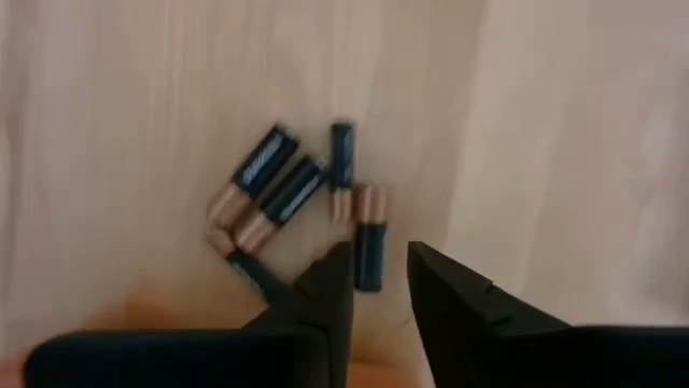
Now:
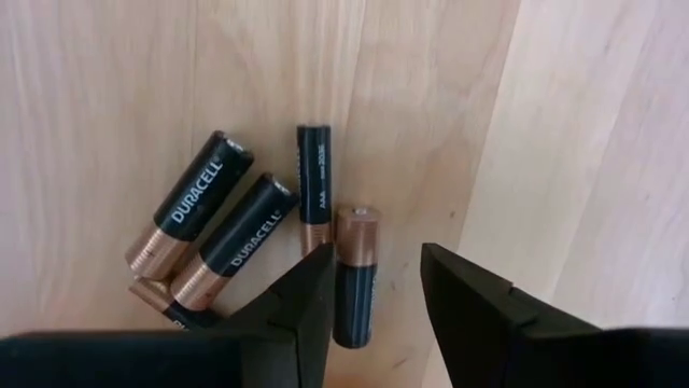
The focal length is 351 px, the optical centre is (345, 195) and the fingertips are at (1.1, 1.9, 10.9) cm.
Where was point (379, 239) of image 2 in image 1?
[390, 204]
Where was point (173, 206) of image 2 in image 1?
[244, 171]
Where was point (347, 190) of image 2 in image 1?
[364, 172]
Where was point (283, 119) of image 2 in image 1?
[320, 120]
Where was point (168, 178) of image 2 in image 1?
[241, 153]
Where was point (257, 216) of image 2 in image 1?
[301, 182]
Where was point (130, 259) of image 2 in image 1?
[209, 209]
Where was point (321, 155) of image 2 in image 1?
[347, 144]
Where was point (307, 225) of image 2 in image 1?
[335, 194]
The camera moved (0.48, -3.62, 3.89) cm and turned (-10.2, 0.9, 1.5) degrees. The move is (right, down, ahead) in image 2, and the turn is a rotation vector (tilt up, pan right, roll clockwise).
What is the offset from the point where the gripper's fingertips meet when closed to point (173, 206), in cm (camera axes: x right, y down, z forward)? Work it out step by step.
Match in image 1: (244, 171)
Lens distortion: small
Corrected for the turn = (244, 171) rotated by (10.2, -0.9, -1.5) degrees = (234, 109)
Shift in y = 109 − 206 = -97 px
Pixels from centre = 109 − 195 = -86 px
Depth = (focal length × move down − pixels from centre × move ahead) ÷ shift = (351 × (-3.62) − (-86) × 3.89) ÷ (-97) = (-1270.62 − (-334.54)) ÷ (-97) = -936.08 ÷ (-97) = 9.7 cm
Right of the camera = (x − centre x) × depth ÷ focal length = (173 − 345) × 9.7 ÷ 351 = -4.8 cm
Down from the camera = (y − centre y) × depth ÷ focal length = (206 − 195) × 9.7 ÷ 351 = 0.3 cm
From the fingertips = (right, down, depth) − fingertips = (-4.8, 0.3, 9.7) − (1.1, 1.9, 10.9) = (-5.9, -1.6, -1.2) cm
Between the fingers? no
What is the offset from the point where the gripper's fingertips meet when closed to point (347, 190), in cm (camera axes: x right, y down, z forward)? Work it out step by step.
Match in image 1: (364, 172)
Lens distortion: small
Corrected for the turn = (364, 172) rotated by (10.2, -0.9, -1.5) degrees = (357, 107)
Shift in y = 107 − 190 = -83 px
Pixels from centre = 107 − 195 = -88 px
Depth = (focal length × move down − pixels from centre × move ahead) ÷ shift = (351 × (-3.62) − (-88) × 3.89) ÷ (-83) = (-1270.62 − (-342.32)) ÷ (-83) = -928.3 ÷ (-83) = 11.2 cm
Right of the camera = (x − centre x) × depth ÷ focal length = (347 − 345) × 11.2 ÷ 351 = 0.1 cm
Down from the camera = (y − centre y) × depth ÷ focal length = (190 − 195) × 11.2 ÷ 351 = -0.2 cm
From the fingertips = (right, down, depth) − fingertips = (0.1, -0.2, 11.2) − (1.1, 1.9, 10.9) = (-1.0, -2.1, 0.3) cm
Between the fingers? maybe
